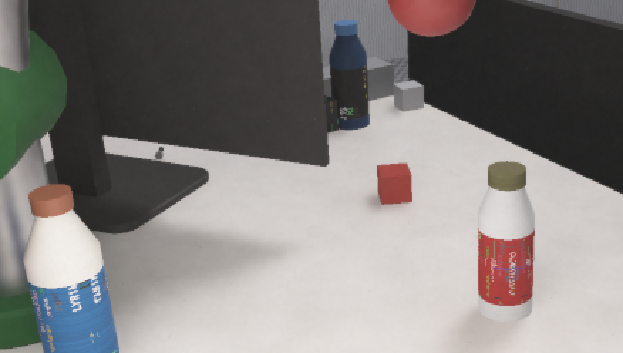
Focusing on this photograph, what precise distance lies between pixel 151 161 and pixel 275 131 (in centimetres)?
26.5

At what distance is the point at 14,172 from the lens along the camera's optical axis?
2.445 ft

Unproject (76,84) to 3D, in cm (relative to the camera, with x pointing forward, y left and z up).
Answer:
(97.4, 24.8, 9.7)

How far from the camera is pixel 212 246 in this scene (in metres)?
0.91

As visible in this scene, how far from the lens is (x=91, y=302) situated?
2.220 ft

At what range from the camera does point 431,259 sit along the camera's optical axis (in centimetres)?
85.4

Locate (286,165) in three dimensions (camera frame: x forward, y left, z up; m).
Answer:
(1.097, 0.030, 0.013)

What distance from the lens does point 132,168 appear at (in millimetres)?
1097

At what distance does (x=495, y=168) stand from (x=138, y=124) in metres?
0.43

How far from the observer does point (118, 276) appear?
0.87 m

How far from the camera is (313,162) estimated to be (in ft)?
2.93

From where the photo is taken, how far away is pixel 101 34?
3.168 ft

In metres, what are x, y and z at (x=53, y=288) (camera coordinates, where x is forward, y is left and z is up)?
(0.662, 0.186, -0.080)

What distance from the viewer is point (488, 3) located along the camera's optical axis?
1305mm
